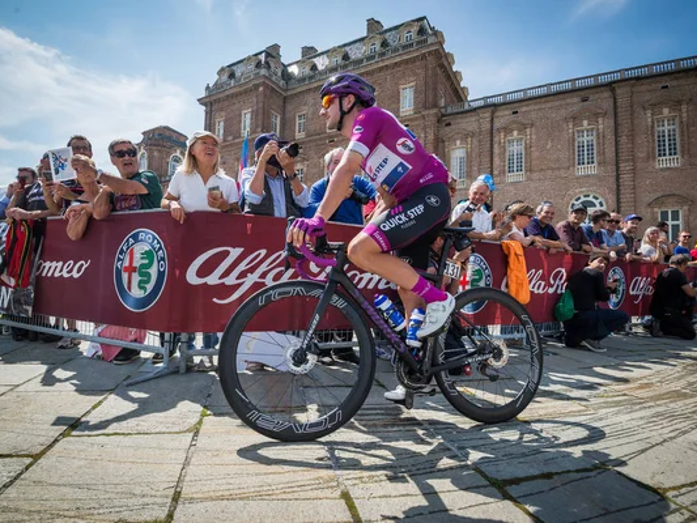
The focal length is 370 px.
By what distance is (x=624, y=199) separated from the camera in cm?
2287

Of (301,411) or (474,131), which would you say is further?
(474,131)

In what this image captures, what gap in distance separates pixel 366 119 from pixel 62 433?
2.46 meters

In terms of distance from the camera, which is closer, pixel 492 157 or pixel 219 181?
pixel 219 181

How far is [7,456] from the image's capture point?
5.72 feet

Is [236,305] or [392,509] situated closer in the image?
[392,509]

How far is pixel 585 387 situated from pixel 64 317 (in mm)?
5402

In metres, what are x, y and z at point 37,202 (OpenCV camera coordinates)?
(-4.10, -0.79, 4.84)

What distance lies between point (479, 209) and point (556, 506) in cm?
445

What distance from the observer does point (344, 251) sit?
7.28 feet

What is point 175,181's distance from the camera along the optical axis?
371 centimetres

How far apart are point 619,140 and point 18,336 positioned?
29.7 meters

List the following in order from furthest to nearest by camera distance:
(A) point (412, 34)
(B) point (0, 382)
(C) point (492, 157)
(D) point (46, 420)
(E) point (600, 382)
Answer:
1. (A) point (412, 34)
2. (C) point (492, 157)
3. (E) point (600, 382)
4. (B) point (0, 382)
5. (D) point (46, 420)

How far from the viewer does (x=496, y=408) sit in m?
2.44

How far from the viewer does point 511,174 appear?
2583cm

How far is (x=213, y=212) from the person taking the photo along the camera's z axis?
3.37 m

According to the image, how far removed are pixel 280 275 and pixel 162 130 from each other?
4733 centimetres

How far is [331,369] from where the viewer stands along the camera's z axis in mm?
3560

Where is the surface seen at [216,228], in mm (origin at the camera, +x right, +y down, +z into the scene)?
(-1217, -308, 3376)

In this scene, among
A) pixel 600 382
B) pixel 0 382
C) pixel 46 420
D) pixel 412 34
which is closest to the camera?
pixel 46 420

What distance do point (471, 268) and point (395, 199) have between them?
2.80 metres

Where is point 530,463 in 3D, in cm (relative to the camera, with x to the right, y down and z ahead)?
(93, 103, 186)

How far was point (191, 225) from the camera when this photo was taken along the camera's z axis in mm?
3328
